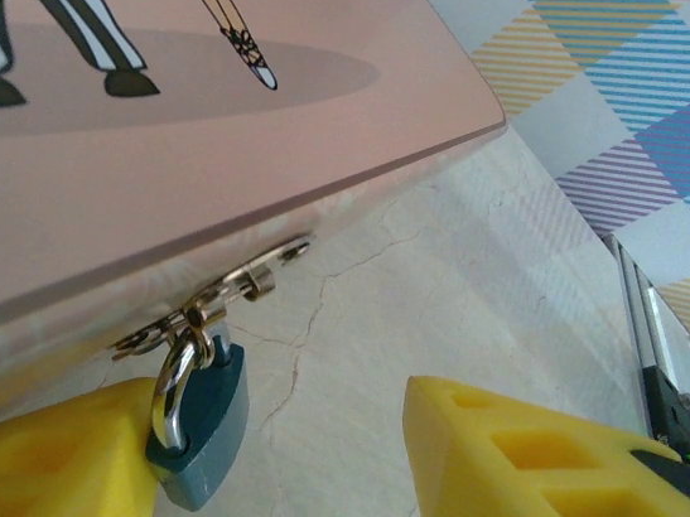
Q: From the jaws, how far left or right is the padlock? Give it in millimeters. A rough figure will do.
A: 14 millimeters left
